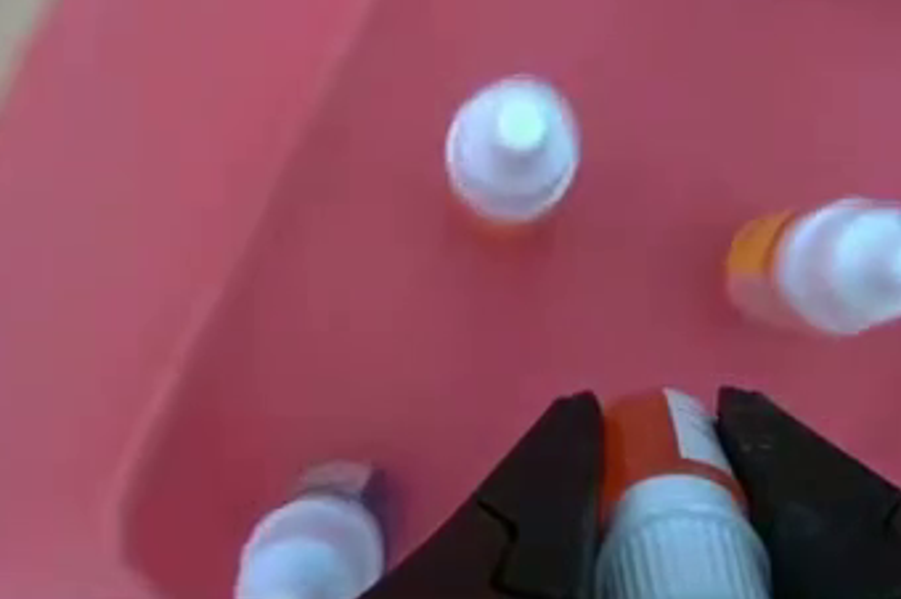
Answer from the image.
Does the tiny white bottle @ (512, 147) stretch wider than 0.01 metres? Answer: Yes.
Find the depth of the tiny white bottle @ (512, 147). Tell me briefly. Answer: Measured from the camera, the tiny white bottle @ (512, 147) is 0.114 metres away.
